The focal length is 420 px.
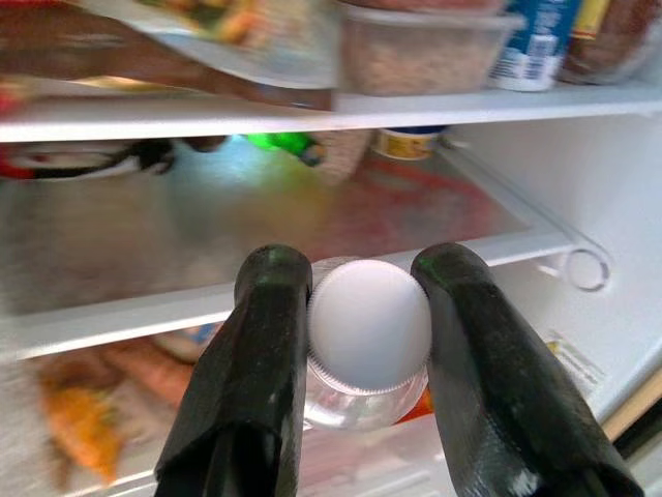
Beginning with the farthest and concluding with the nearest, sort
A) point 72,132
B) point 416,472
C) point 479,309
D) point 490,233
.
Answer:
point 416,472
point 490,233
point 72,132
point 479,309

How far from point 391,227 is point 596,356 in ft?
0.843

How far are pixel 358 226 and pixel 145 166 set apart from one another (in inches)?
9.78

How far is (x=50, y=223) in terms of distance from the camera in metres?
0.379

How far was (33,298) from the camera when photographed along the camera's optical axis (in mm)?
302

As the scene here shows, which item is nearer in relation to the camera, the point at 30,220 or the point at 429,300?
the point at 429,300

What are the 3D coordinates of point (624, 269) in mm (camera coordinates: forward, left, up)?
(398, -276, -17)

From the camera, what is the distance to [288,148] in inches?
20.18

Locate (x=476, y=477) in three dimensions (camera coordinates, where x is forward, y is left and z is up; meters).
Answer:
(0.065, -0.022, -0.035)

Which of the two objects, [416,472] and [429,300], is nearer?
[429,300]

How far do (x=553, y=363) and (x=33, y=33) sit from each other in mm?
206

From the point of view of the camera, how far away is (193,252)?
0.363m

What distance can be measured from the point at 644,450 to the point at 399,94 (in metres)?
0.429

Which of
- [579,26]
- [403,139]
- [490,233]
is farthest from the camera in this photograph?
[403,139]

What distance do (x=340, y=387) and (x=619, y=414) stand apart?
0.488 metres

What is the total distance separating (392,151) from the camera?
1.845 ft

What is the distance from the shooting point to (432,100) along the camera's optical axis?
256 mm

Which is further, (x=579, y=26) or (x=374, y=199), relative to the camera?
(x=374, y=199)

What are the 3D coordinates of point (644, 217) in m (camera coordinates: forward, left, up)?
(0.372, -0.277, 0.030)

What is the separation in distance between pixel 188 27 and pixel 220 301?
194 mm

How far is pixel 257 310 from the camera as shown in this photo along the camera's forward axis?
0.076 metres

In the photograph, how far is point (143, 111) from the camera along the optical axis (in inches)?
7.67

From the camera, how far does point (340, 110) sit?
0.769ft
